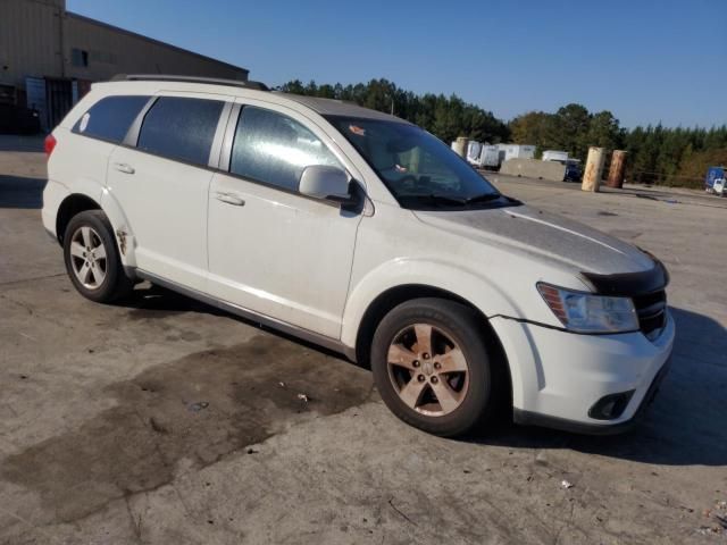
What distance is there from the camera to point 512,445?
10.6ft

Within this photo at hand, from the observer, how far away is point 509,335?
2912 mm

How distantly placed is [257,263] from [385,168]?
40.1 inches

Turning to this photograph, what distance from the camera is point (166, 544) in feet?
7.40

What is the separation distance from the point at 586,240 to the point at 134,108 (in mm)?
3476

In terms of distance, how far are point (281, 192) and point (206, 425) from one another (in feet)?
4.78

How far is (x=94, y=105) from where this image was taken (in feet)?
16.0

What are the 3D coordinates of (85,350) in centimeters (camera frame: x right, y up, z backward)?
(-186, -52, -394)

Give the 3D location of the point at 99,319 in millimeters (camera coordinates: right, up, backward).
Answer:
(-2030, -362, -4520)

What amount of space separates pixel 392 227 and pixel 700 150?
70.0 metres

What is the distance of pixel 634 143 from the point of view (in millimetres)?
65812

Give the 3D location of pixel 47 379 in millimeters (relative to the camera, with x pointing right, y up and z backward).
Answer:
(-1871, -635, -3477)

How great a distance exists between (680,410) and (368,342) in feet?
6.92

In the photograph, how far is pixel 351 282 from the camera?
11.2 ft

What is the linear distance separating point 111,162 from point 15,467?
2.57 m

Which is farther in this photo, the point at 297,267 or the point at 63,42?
the point at 63,42

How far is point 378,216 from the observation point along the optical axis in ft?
11.0

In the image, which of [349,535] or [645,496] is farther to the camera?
[645,496]

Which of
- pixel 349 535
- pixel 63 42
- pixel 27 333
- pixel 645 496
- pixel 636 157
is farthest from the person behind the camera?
pixel 636 157

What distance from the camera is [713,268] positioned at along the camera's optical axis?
8.51m

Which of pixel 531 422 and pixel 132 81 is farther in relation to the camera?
pixel 132 81

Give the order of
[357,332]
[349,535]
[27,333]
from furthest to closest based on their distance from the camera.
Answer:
[27,333] → [357,332] → [349,535]

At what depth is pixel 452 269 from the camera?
3070 millimetres
